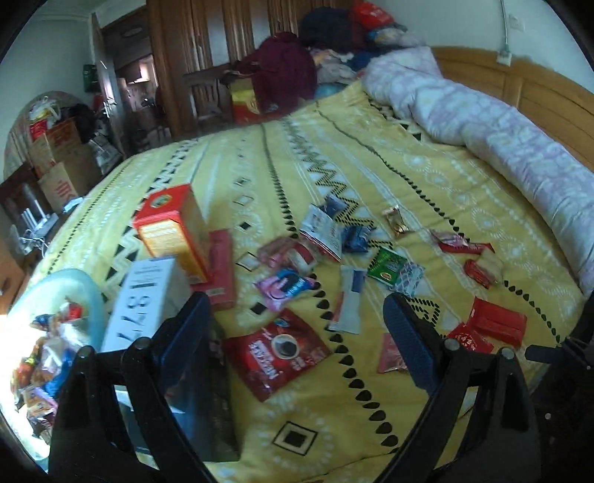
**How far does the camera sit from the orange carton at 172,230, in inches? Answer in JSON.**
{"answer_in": 10.2}

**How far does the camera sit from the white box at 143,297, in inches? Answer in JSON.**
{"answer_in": 7.0}

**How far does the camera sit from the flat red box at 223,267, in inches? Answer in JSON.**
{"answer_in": 14.3}

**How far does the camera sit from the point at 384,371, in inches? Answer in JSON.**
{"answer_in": 8.7}

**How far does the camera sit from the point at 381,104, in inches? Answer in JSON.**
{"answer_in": 37.5}

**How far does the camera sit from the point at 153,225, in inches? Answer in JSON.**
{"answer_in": 9.8}

